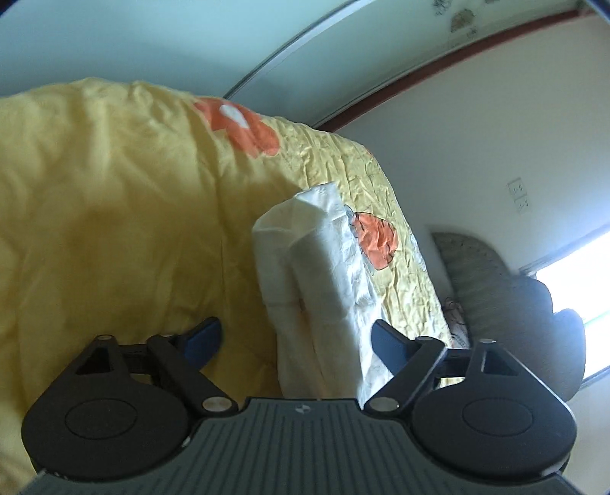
Query: Is distance camera to the yellow bedspread at <114, 213> smaller than 0.06 m? (yes/no)
Result: No.
Query: Is distance camera to the point at <451, 208> smaller than 0.85 m? (yes/no)
Result: No.
Query: Is distance camera to the point at <471, 280> smaller than 0.8 m? (yes/no)
Result: No.
Query: Is distance camera to the point at <126, 263> smaller than 0.062 m? (yes/no)
Result: No.
Query: Is distance camera to the point at <472, 315> smaller than 2.7 m? (yes/no)
Result: Yes.
Query: Is distance camera to the point at <217, 441> smaller than 0.09 m? (yes/no)
Result: Yes.
